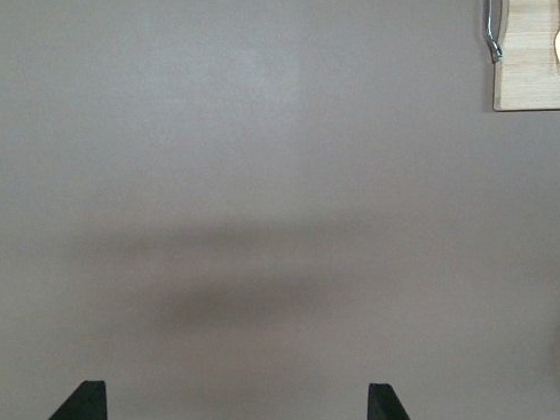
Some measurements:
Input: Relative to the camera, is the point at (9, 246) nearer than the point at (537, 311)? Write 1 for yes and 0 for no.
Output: 1
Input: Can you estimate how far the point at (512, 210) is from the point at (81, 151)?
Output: 56.1 cm
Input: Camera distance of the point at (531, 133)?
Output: 58.9 cm
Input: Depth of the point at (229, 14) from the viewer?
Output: 52.6 cm
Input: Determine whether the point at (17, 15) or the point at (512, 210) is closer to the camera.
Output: the point at (17, 15)
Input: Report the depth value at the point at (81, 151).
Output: 53.0 cm
